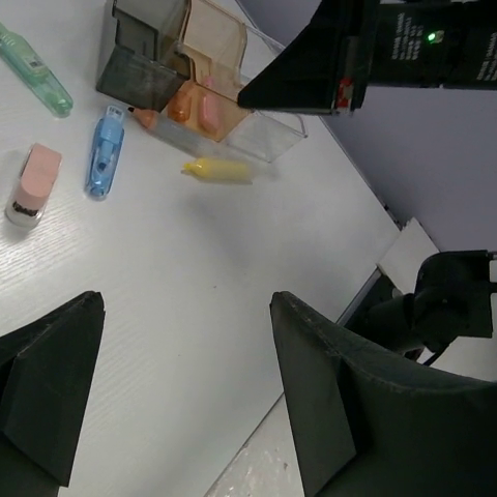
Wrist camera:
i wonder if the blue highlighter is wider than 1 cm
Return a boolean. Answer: true
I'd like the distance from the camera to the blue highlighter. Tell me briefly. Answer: The blue highlighter appears at a camera distance of 37.8 cm.
